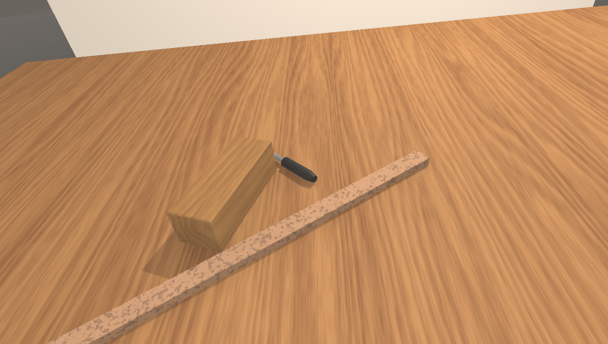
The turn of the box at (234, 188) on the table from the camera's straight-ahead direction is 25 degrees.
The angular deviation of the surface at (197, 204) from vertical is 90 degrees.
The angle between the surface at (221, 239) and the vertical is 0 degrees.
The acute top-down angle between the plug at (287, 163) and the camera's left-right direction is 47 degrees.
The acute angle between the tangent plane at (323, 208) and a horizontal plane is 0 degrees.
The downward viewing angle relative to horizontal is 39 degrees.
